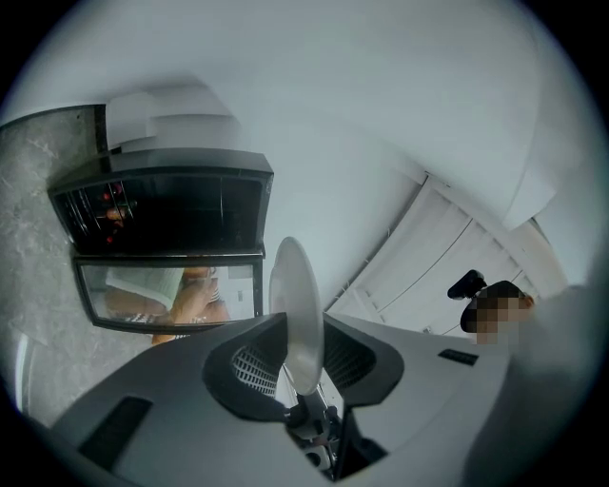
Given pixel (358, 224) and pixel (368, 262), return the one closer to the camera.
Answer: pixel (358, 224)
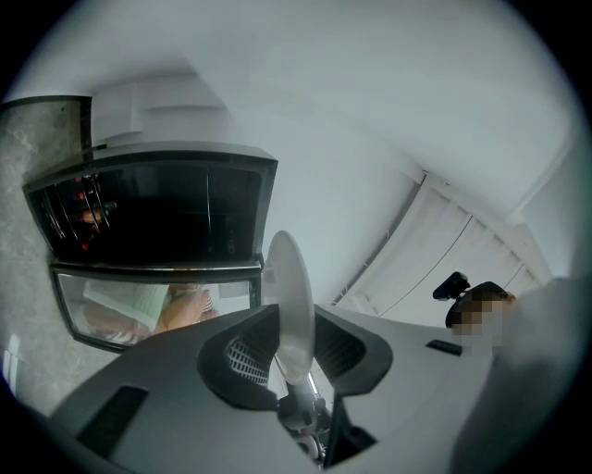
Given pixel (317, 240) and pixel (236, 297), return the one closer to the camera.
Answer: pixel (236, 297)
